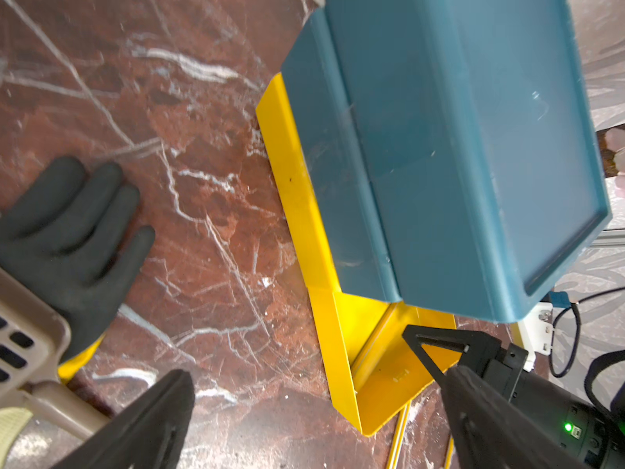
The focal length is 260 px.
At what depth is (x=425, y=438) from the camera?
0.402m

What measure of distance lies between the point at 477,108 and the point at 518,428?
12.2cm

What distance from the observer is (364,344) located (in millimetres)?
358

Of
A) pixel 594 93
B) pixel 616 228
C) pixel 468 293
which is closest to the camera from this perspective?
pixel 468 293

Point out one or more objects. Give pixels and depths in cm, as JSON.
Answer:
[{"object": "black glove", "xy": [65, 243], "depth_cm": 20.1}]

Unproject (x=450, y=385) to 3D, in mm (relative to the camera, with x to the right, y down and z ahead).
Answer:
(48, 49, 90)

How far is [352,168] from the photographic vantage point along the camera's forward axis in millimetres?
188

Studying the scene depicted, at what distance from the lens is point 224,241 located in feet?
0.924

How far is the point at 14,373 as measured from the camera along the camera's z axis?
0.173 meters

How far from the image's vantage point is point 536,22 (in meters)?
0.172

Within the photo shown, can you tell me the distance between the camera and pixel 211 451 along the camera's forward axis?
25.9 cm

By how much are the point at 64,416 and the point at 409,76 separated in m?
0.317

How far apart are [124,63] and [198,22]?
9.1cm

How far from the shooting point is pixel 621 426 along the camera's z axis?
0.582 feet

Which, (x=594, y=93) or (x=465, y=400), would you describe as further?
(x=594, y=93)

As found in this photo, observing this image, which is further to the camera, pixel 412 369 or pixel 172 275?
pixel 412 369

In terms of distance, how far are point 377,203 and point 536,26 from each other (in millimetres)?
152

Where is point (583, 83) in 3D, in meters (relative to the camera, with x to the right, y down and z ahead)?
(0.214, -0.112, 0.202)
